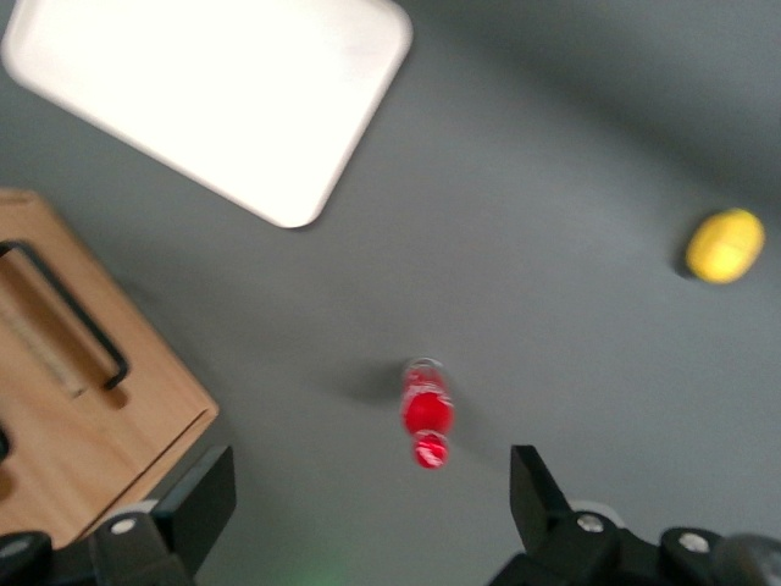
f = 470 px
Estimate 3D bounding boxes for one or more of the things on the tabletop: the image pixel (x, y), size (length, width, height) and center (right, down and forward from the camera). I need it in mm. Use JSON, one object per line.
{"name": "red soda bottle", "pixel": [427, 414], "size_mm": [49, 40, 188], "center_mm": [39, 115, 504]}
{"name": "yellow lemon", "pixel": [727, 243], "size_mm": [86, 59, 53], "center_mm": [375, -55, 531]}

